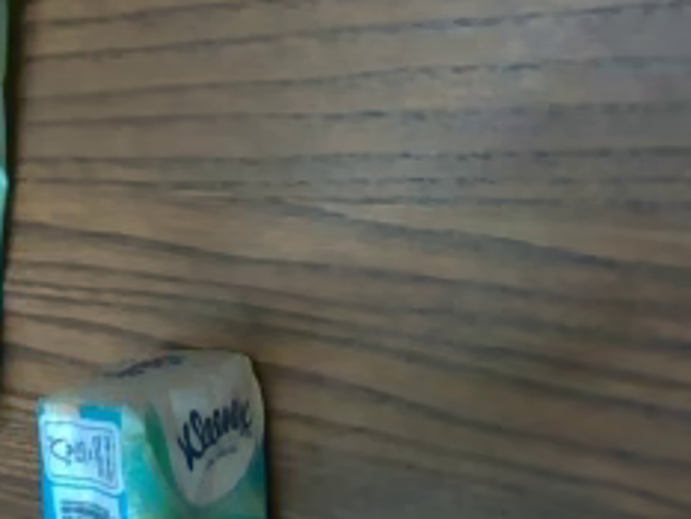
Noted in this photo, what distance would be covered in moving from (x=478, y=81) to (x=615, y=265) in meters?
0.04

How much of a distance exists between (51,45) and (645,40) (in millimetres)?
122

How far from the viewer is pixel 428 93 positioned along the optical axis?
7.92 inches

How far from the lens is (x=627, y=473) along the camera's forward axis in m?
0.20

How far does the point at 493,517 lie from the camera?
206 mm

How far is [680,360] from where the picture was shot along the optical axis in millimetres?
197

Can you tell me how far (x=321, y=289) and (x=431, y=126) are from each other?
0.130 feet

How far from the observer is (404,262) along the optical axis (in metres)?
0.20

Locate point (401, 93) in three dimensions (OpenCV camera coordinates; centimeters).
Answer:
(1.0, -3.3, 20.2)

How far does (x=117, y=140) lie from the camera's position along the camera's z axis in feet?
0.70

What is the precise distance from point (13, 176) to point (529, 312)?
0.12 meters

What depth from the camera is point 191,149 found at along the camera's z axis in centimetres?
21.1

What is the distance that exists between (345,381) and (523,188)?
0.05m

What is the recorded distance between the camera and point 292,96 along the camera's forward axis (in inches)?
8.12

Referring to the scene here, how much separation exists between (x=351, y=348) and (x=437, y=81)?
2.23 inches

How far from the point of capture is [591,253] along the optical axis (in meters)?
0.20

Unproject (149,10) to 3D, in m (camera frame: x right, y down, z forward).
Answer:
(-0.043, -0.055, 0.211)

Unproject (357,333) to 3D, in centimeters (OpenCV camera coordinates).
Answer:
(0.2, 1.6, 20.8)
